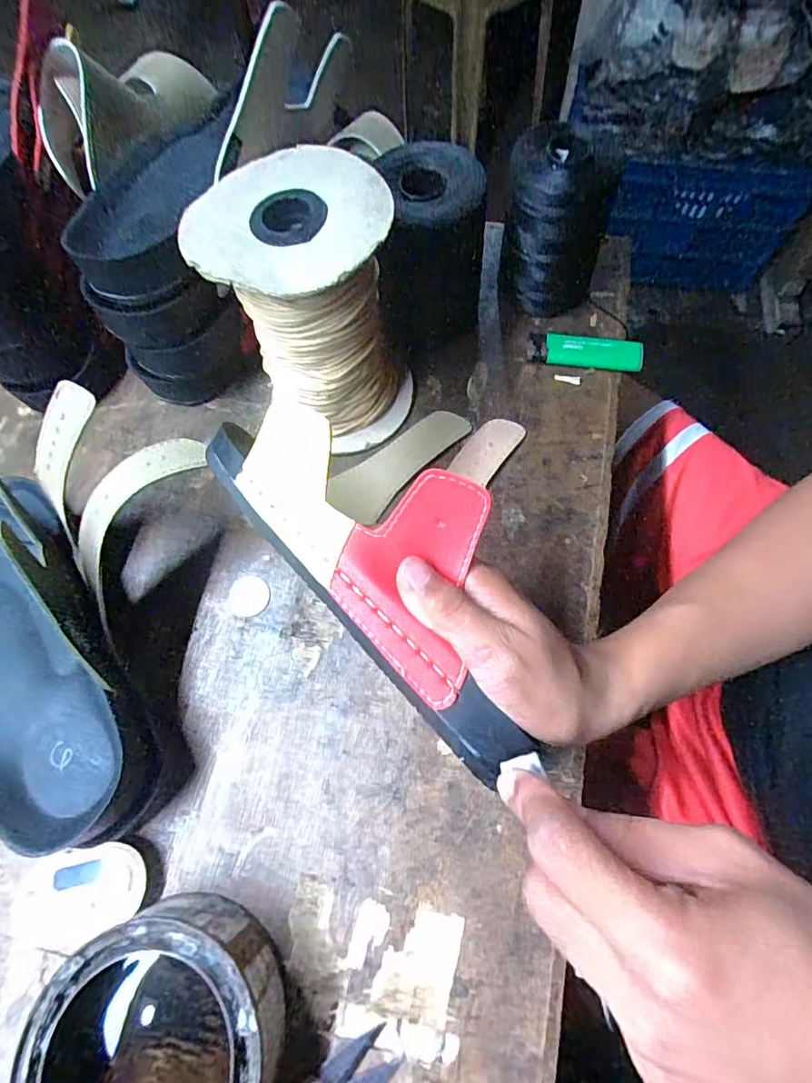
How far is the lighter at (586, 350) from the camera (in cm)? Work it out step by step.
Opposite edges: (528, 347), (643, 358)
Physical span ≈ 8.5 cm
Span in the image = √((643 − 528)² + (358 − 347)²) = 116 px
Focal length ≈ 510 px
Depth = focal length × physical span / span in the image = 510 × 8.5 / 116 = 37.4 cm
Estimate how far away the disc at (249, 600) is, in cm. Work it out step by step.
Opposite edges: (248, 575), (248, 619)
Physical span ≈ 2.8 cm
Span in the image = 619 − 575 = 44 px
Depth = focal length × physical span / span in the image = 510 × 2.8 / 44 = 32.5 cm
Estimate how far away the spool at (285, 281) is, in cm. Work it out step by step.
Opposite edges: (232, 171), (405, 419)
Physical span ≈ 18.4 cm
Span in the image = √((405 − 232)² + (419 − 171)²) = 302 px
Depth = focal length × physical span / span in the image = 510 × 18.4 / 302 = 31.1 cm
